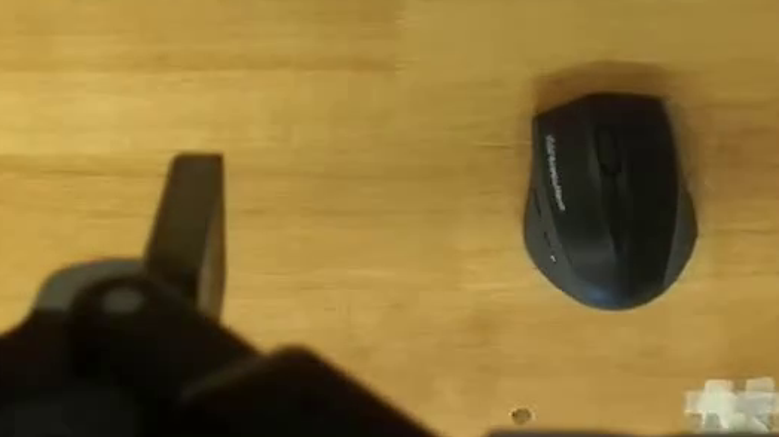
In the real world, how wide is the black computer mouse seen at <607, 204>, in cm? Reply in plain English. The black computer mouse seen at <607, 204> has a width of 6.5cm.
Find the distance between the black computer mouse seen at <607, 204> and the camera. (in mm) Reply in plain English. In this image, the depth of the black computer mouse seen at <607, 204> is roughly 435mm.
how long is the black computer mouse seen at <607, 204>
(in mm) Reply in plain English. Judging from the image, the black computer mouse seen at <607, 204> is about 92mm long.
